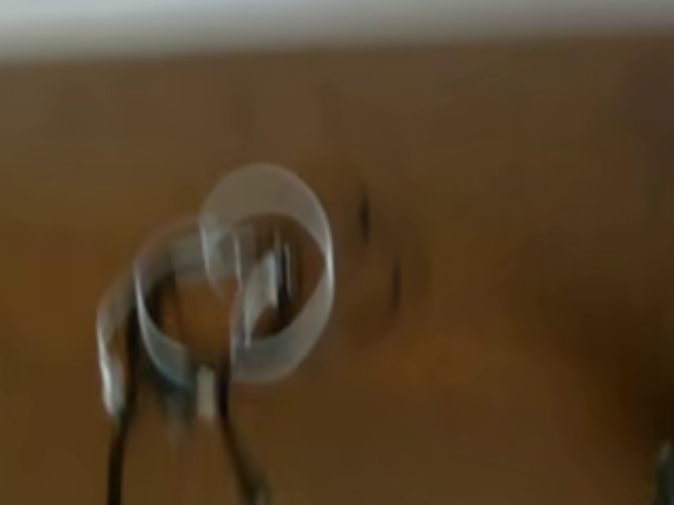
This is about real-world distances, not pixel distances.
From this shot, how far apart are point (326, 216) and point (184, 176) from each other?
13.6 centimetres

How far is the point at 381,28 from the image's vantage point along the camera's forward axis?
0.60 m

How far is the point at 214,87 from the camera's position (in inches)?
24.17

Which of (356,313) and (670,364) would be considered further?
(356,313)

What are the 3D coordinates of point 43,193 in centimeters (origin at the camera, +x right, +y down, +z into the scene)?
(-26.2, -5.3, 59.5)

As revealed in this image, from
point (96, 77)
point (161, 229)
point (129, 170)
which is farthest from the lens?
point (96, 77)

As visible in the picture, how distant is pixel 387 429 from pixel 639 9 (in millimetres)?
377

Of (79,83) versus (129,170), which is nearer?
(129,170)

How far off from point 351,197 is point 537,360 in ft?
0.59

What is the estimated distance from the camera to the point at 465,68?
0.55 m

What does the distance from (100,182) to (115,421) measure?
0.22 metres

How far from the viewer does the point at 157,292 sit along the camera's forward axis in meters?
0.51

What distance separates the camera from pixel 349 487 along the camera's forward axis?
40.1 centimetres

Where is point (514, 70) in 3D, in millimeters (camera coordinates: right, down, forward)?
(135, -139, 541)

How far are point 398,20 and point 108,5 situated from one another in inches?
11.71

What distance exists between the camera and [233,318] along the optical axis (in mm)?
480

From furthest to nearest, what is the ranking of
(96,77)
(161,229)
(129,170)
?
(96,77), (129,170), (161,229)

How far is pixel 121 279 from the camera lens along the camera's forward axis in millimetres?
522

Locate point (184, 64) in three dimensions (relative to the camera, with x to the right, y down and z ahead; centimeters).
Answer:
(-14.3, -17.5, 64.0)

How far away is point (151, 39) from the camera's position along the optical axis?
674 mm

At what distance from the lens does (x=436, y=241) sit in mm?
477

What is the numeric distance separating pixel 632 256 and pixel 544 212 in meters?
0.06

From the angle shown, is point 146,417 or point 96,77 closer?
point 146,417
